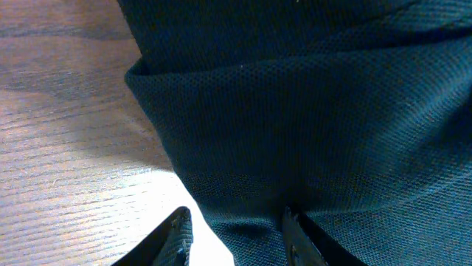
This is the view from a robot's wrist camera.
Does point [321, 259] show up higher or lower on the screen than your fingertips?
lower
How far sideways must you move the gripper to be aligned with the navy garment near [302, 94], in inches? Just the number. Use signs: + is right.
+0.9
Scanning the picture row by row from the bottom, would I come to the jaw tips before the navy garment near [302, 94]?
yes
